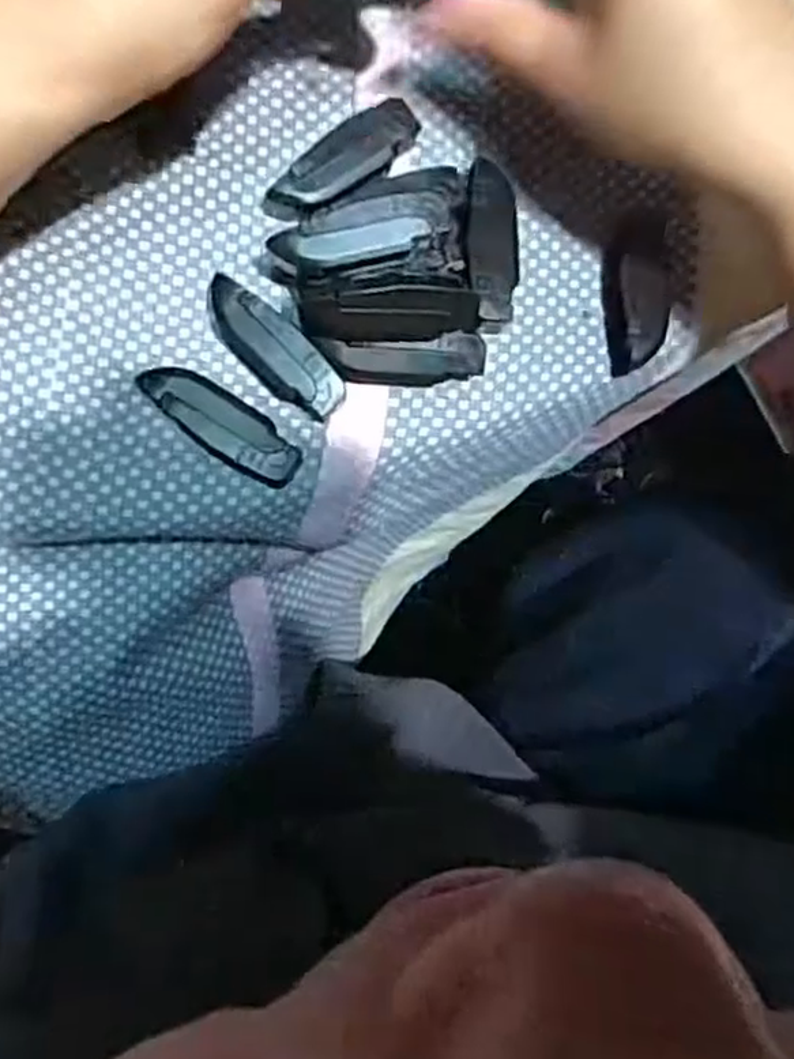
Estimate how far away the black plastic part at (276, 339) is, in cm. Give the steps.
Edge pixels: (211, 282), (334, 410)
True size ≈ 5.7 cm
Apparent size = √((334 - 211)² + (410 - 282)²) = 178 px
Focal length ≈ 900 px
Depth = focal length × true size / apparent size = 900 × 5.7 / 178 = 28.8 cm
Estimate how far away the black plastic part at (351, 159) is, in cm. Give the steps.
Edge pixels: (265, 213), (414, 113)
True size ≈ 5.8 cm
Apparent size = √((414 - 265)² + (213 - 113)²) = 179 px
Depth = focal length × true size / apparent size = 900 × 5.8 / 179 = 29.2 cm
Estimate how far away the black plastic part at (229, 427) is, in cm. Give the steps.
Edge pixels: (141, 373), (296, 472)
True size ≈ 5.8 cm
Apparent size = √((296 - 141)² + (472 - 373)²) = 184 px
Depth = focal length × true size / apparent size = 900 × 5.8 / 184 = 28.4 cm
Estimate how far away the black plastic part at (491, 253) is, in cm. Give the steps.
Edge pixels: (490, 160), (490, 328)
True size ≈ 5.6 cm
Apparent size = 328 - 160 = 168 px
Depth = focal length × true size / apparent size = 900 × 5.6 / 168 = 30.0 cm
